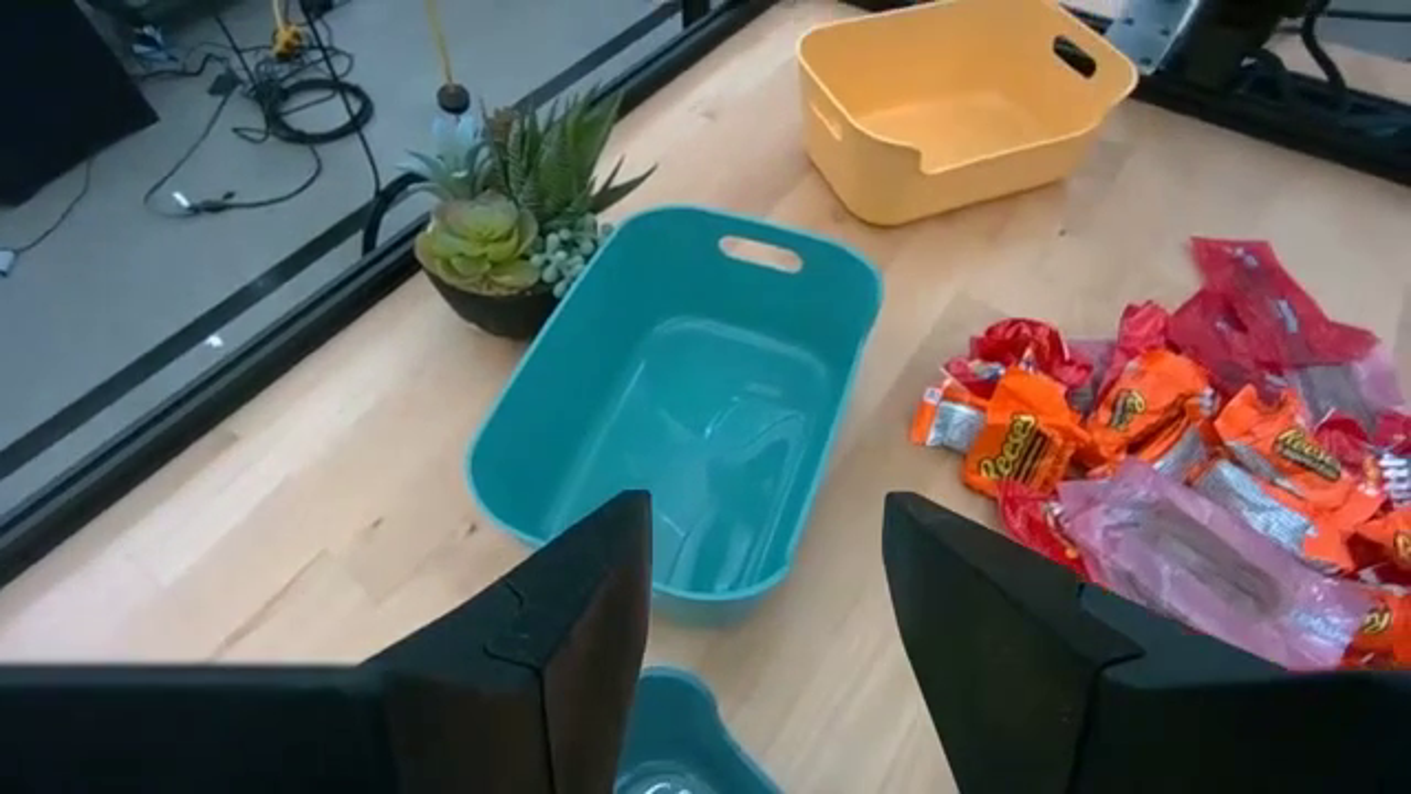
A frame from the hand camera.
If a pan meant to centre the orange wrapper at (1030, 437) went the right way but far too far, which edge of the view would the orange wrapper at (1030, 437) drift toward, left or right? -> left
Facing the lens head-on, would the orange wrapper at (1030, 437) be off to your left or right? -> left
